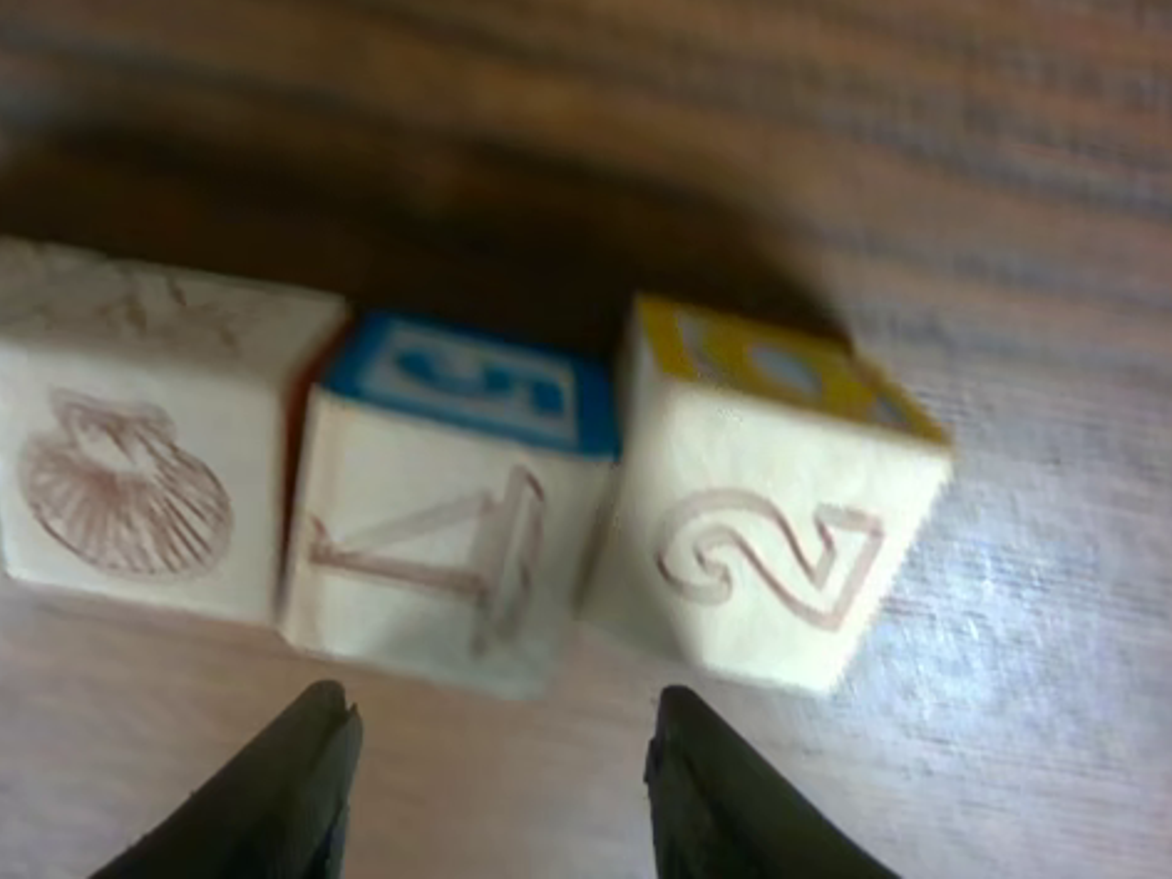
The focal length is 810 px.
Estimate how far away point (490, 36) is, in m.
0.089
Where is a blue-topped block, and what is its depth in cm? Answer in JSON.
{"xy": [443, 545], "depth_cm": 8.0}
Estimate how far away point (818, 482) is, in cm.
7.5
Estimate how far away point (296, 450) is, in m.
0.081
